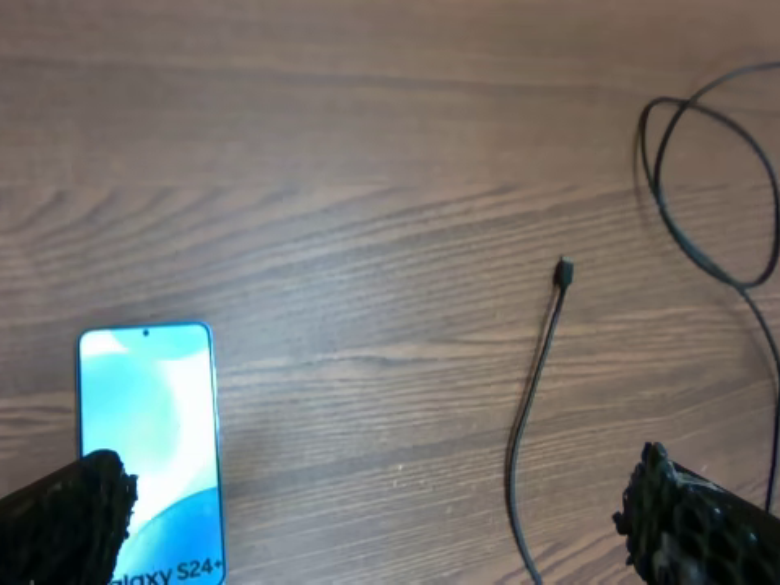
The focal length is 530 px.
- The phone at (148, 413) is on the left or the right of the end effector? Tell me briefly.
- Should be left.
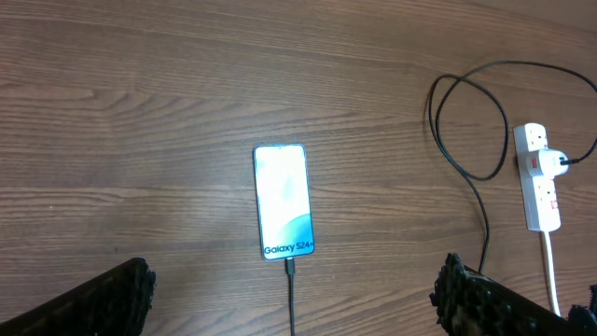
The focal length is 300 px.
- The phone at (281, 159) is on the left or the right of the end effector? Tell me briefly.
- Should be left.
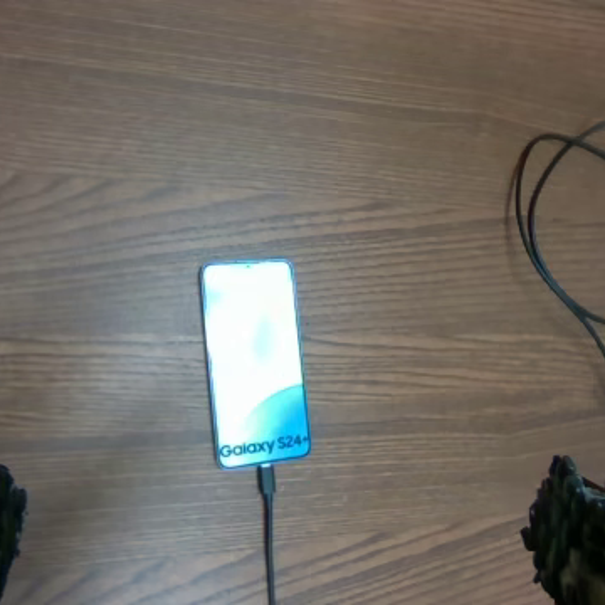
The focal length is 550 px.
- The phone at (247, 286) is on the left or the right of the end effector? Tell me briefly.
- Should be left.
